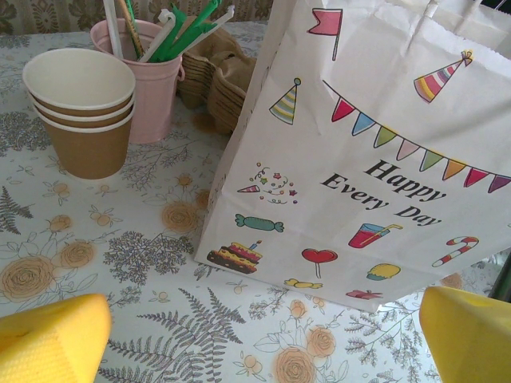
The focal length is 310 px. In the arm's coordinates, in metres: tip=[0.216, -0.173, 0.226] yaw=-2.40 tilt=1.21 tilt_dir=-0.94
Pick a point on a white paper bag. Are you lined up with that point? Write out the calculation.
White paper bag: at (362, 187)
Where the gripper would land if lowered vertically: below the image
Error right in the image ≈ 0.078 m
Error up in the image ≈ 0.099 m
Image right, in the arm's axes = (cos(yaw), sin(yaw)) = (cos(-2.40), sin(-2.40)) = (-0.737, -0.675)
Image up, in the arm's axes = (-sin(yaw), cos(yaw)) = (0.675, -0.737)
Move = error right * image right + error up * image up = 0.078 * (-0.737, -0.675) + 0.099 * (0.675, -0.737) = (0.009, -0.126) m
Target = tip + move = (0.216, -0.173) + (0.009, -0.126) = (0.225, -0.299) m
Distance to move = sqrt(0.009^2 + (-0.126)^2) = 0.126 m
Lined up (within 0.02 m)? 0.126 >= 0.02, so no
